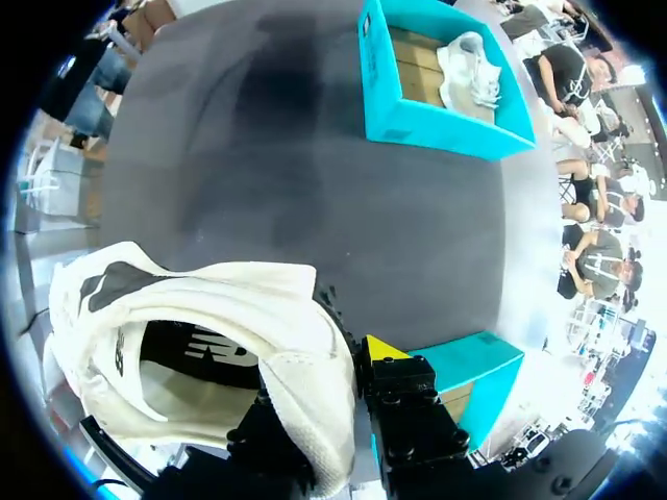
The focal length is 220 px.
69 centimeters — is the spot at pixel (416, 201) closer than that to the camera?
yes
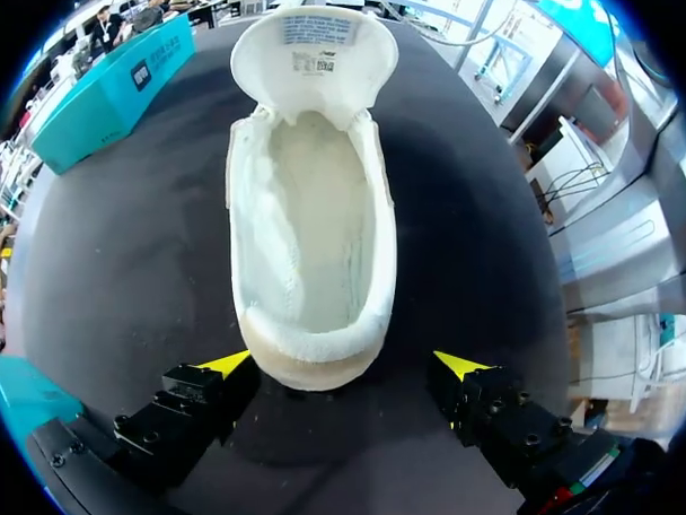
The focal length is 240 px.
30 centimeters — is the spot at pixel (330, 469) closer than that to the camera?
yes
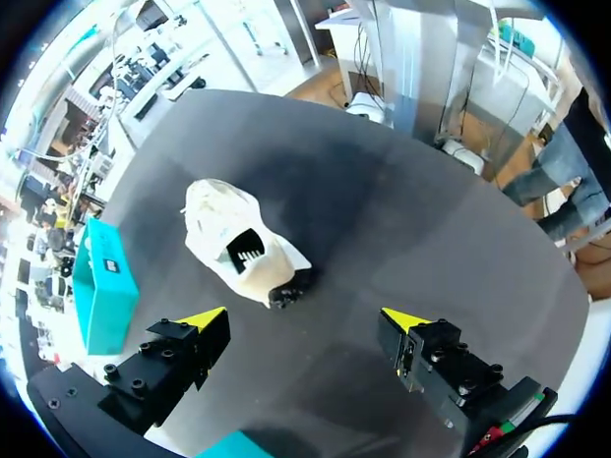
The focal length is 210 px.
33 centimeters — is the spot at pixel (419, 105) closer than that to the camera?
no
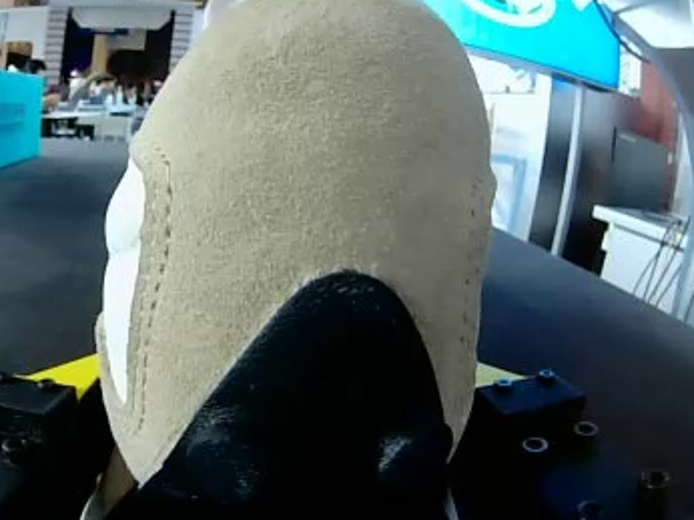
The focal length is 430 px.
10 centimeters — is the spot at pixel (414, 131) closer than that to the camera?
yes
